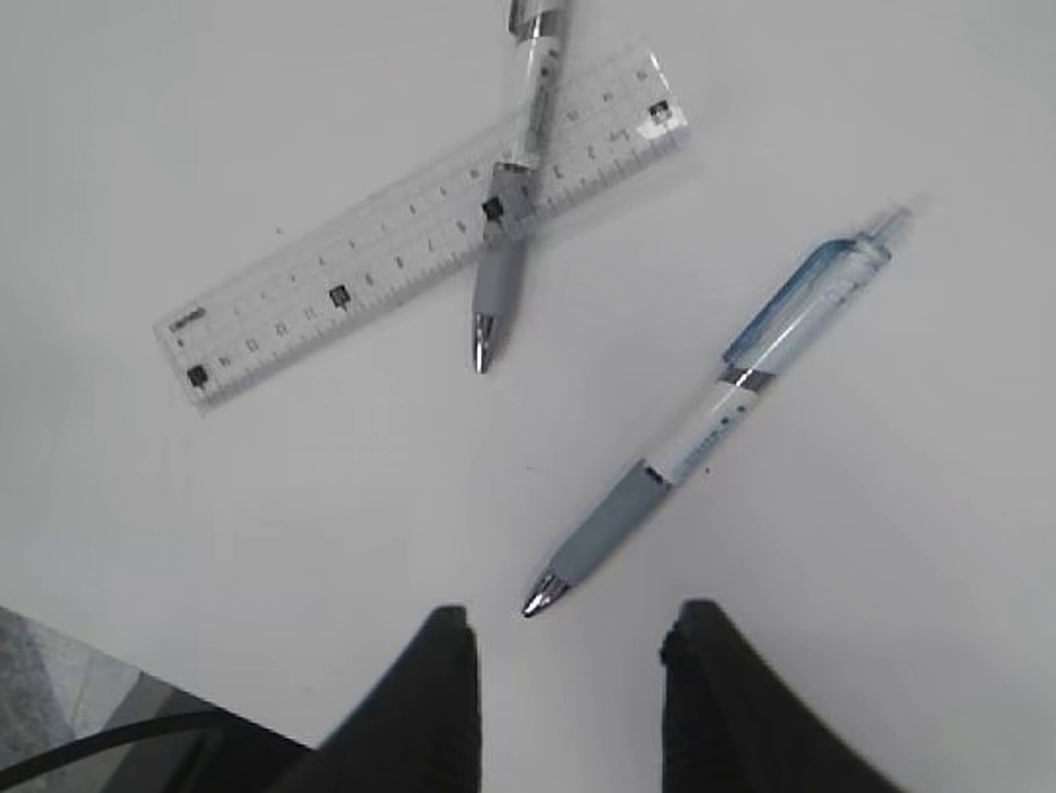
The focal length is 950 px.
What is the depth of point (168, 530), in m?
0.284
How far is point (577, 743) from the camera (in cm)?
27.7
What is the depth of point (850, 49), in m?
0.252
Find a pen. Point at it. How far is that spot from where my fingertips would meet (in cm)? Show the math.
Where the fingertips would meet: pixel (568, 630), depth ≈ 12.1 cm
Pen: pixel (848, 264), depth ≈ 24.9 cm
Ahead = object depth - fingertip depth = 24.9 - 12.1 = 12.8 cm
Right of the fingertips ≈ 7.2 cm
Down from the fingertips ≈ -6.9 cm
Total distance = sqrt(ahead^2 + right^2 + down^2) = sqrt(12.8^2 + 7.2^2 + (-6.9)^2) = 16.2 cm
